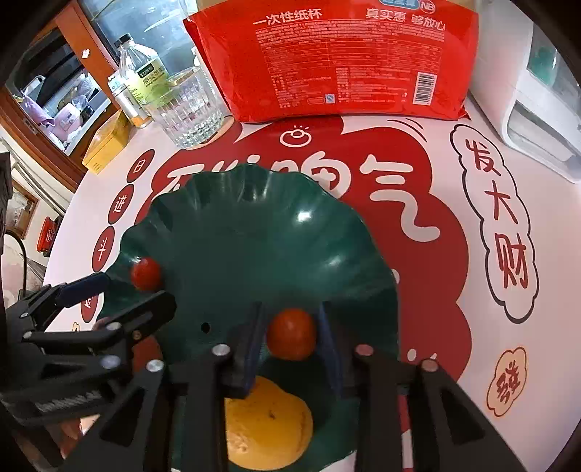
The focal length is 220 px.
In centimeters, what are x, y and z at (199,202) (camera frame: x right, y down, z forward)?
(-7.6, -3.9, 16.9)

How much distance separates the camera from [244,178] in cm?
16.0

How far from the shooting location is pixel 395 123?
0.625 ft

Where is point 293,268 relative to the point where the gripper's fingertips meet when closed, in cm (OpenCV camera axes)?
(0.0, -2.5, 1.2)

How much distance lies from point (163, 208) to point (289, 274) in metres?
0.127

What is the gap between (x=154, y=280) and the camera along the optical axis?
15.3 centimetres

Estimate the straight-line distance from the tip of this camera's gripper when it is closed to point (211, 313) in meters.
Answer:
0.060

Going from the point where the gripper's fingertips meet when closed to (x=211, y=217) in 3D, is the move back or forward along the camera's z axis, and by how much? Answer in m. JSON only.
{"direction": "forward", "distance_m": 0.038}

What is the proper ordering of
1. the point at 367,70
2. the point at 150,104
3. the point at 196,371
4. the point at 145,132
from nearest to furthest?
the point at 196,371 → the point at 367,70 → the point at 150,104 → the point at 145,132

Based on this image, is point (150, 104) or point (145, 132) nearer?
point (150, 104)

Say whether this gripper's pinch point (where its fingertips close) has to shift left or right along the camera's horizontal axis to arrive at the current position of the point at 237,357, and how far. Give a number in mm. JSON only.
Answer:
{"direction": "left", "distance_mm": 21}

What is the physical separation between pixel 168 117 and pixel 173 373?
26.2 centimetres

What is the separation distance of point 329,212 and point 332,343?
0.264 feet

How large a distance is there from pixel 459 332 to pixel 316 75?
0.239m

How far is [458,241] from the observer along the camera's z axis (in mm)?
134

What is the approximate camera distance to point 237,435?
0.230ft

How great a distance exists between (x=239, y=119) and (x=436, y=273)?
0.829ft

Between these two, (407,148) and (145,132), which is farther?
(145,132)

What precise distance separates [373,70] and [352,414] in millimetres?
260

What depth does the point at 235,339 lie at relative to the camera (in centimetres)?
8.5

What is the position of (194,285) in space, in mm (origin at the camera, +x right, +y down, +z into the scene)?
(-73, 27, 154)

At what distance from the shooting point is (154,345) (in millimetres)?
125

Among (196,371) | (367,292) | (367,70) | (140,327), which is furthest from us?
(367,70)

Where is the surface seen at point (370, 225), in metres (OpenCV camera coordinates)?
(0.058, -0.018, 0.154)

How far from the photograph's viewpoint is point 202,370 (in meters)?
0.064

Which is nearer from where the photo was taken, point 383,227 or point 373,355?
point 373,355

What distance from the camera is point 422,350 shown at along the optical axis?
0.114 meters
